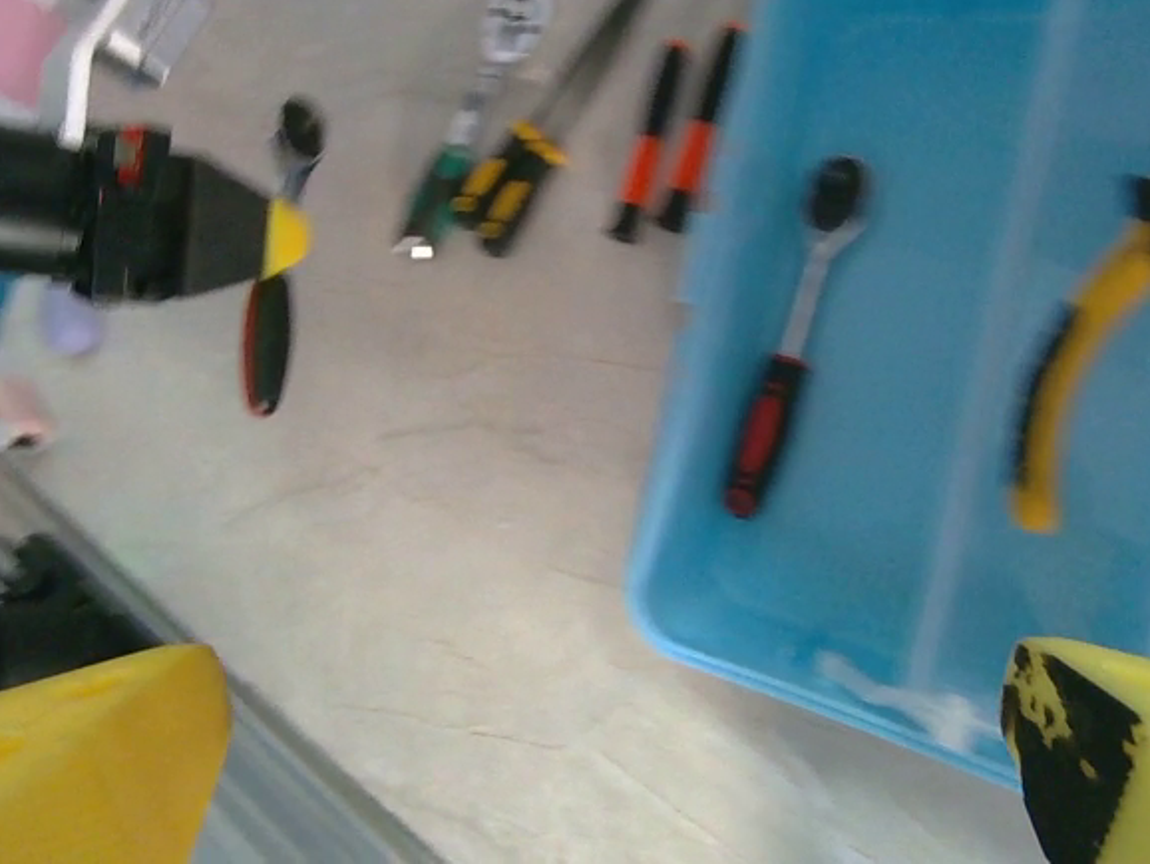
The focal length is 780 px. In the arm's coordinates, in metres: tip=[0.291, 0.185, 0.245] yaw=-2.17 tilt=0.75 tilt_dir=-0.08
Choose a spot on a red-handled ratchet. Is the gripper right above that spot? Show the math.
Red-handled ratchet: pixel (788, 349)
Where the gripper would land: (868, 572)
Offset right in the image ≈ -0.024 m
Offset up in the image ≈ 0.089 m
Image right, in the arm's axes = (cos(yaw), sin(yaw)) = (cos(-2.17), sin(-2.17)) = (-0.564, -0.826)
Image up, in the arm's axes = (-sin(yaw), cos(yaw)) = (0.826, -0.564)
Move = offset right · image right + offset up · image up = -0.024 · (-0.564, -0.826) + 0.089 · (0.826, -0.564) = (0.087, -0.030) m
New position = tip + move = (0.291, 0.185) + (0.087, -0.030) = (0.378, 0.155) m
Distance to move = √(0.087² + (-0.030)²) = 0.092 m
Lined up (within 0.02 m)? 0.092 ≥ 0.02, so no
